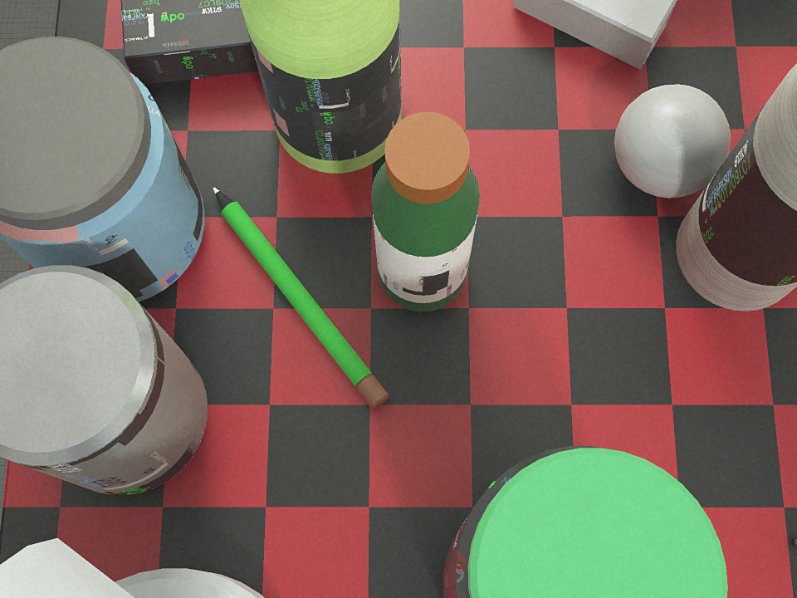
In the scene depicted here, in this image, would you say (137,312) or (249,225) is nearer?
(137,312)

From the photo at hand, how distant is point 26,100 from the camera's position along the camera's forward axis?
392 millimetres

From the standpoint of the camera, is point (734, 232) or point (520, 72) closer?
point (734, 232)

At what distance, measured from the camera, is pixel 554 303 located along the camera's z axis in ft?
1.583

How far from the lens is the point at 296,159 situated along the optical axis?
19.83 inches

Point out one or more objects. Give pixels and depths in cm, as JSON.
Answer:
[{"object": "ball", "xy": [672, 140], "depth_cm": 45.2}, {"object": "jar", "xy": [92, 168], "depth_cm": 38.3}]

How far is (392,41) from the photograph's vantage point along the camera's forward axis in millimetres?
419

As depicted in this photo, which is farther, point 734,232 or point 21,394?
point 734,232

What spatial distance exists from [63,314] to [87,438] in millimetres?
47

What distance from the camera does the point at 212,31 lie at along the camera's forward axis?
494 mm

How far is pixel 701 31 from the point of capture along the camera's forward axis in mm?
523

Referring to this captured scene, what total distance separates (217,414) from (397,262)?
117 mm

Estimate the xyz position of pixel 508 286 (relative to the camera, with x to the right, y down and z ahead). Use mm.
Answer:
(52, -6, 485)

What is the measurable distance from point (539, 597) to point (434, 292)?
0.182m

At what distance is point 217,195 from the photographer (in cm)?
49.3

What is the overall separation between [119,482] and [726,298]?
0.280m

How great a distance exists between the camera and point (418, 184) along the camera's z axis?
356 millimetres

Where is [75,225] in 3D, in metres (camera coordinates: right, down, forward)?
(-0.124, -0.028, 0.393)
